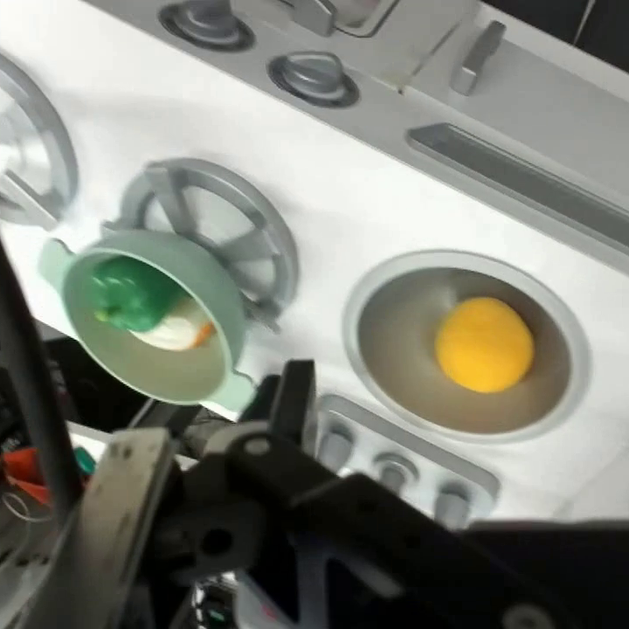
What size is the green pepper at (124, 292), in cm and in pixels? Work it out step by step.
Real size: about 4.7 cm
Endpoints: (92, 276), (167, 313)
Size in pixels = sqrt((167 - 92)^2 + (313 - 276)^2) = 84 px
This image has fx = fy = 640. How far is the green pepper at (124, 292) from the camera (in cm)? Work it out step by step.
Distance = focal length * real size / size in pixels = 640 * 4.7 / 84 = 35.8 cm
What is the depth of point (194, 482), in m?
0.112
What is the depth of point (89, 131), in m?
0.416
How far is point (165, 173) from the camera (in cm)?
38.2
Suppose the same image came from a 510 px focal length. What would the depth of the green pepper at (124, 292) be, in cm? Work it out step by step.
Distance = focal length * real size / size in pixels = 510 * 4.7 / 84 = 28.5 cm
